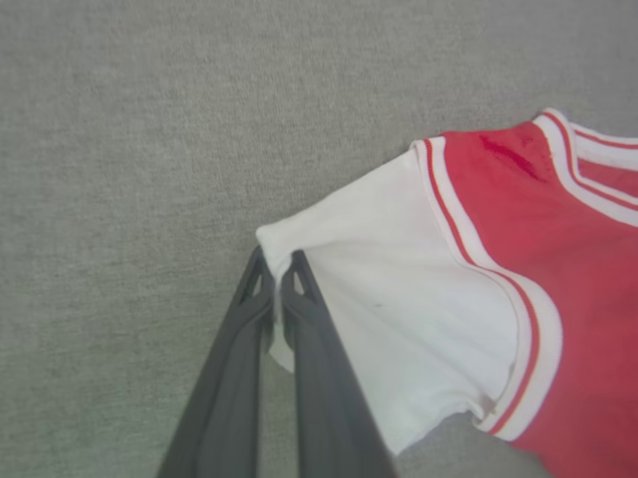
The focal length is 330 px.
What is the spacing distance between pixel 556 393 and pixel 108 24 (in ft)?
0.942

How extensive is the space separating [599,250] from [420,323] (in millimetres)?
119

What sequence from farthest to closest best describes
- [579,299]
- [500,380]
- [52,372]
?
[579,299] → [500,380] → [52,372]

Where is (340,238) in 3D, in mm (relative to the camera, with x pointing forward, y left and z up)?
(145, -9, 0)

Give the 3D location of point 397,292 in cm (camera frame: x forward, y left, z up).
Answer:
(14.4, -3.3, -2.3)

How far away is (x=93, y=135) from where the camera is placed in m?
0.140

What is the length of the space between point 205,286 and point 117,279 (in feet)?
0.123

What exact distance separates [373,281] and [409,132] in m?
0.085

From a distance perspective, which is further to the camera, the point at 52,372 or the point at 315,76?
the point at 315,76

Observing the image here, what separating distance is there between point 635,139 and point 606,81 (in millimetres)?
42

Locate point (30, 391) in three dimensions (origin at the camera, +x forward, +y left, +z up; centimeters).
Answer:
(12.2, 11.8, -6.3)

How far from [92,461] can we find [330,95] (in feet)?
0.653

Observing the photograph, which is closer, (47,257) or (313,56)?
(47,257)

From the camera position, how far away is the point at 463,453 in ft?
0.540

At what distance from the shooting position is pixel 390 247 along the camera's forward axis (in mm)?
154

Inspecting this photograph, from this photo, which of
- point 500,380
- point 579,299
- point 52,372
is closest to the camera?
point 52,372

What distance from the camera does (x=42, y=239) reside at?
0.424 ft

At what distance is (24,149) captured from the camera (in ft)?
0.436

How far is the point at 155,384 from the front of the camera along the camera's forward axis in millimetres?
133

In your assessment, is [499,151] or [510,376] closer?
[510,376]

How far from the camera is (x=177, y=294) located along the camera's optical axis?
13.8 centimetres

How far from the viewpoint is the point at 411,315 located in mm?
144

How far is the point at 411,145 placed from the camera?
0.567 ft
